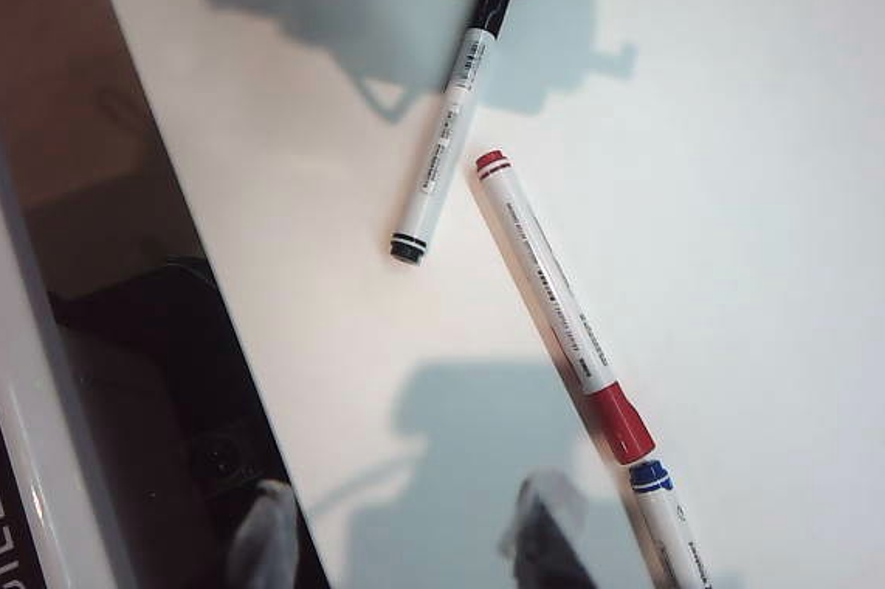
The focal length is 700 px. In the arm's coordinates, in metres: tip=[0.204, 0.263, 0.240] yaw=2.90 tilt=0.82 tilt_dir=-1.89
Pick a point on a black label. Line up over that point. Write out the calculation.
Black label: at (2, 546)
Spot straight below the gripper: (412, 431)
Offset right in the image ≈ -0.158 m
Offset up in the image ≈ -0.047 m
Image right, in the arm's axes = (cos(yaw), sin(yaw)) = (cos(2.90), sin(2.90)) = (-0.971, 0.239)
Image up, in the arm's axes = (-sin(yaw), cos(yaw)) = (-0.239, -0.971)
Move = offset right × image right + offset up × image up = -0.158 × (-0.971, 0.239) + (-0.047) × (-0.239, -0.971) = (0.165, 0.008) m
New position = tip + move = (0.204, 0.263) + (0.165, 0.008) = (0.369, 0.271) m
Length of the move = √(0.165² + 0.008²) = 0.165 m
Lined up already (within 0.02 m)? 0.165 ≥ 0.02, so no
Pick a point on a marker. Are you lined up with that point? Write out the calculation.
Marker: at (411, 239)
Spot straight below the gripper: (412, 431)
Offset right in the image ≈ -0.004 m
Offset up in the image ≈ 0.079 m
Image right, in the arm's axes = (cos(yaw), sin(yaw)) = (cos(2.90), sin(2.90)) = (-0.971, 0.239)
Image up, in the arm's axes = (-sin(yaw), cos(yaw)) = (-0.239, -0.971)
Move = offset right × image right + offset up × image up = -0.004 × (-0.971, 0.239) + 0.079 × (-0.239, -0.971) = (-0.015, -0.078) m
New position = tip + move = (0.204, 0.263) + (-0.015, -0.078) = (0.189, 0.185) m
Length of the move = √((-0.015)² + (-0.078)²) = 0.079 m
Lined up (within 0.02 m)? 0.079 ≥ 0.02, so no
